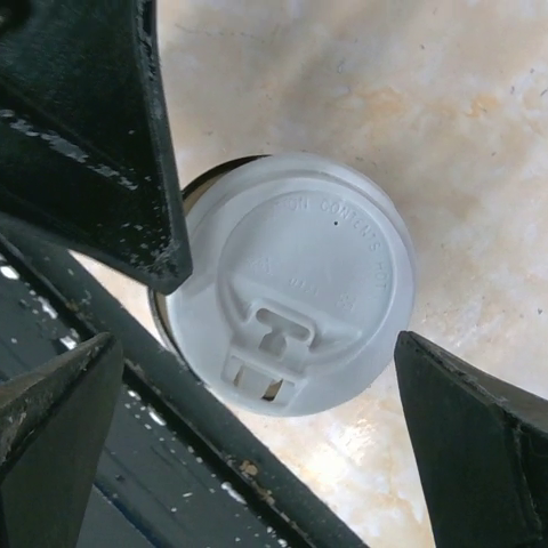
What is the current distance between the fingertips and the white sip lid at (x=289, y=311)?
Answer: 1.7 cm.
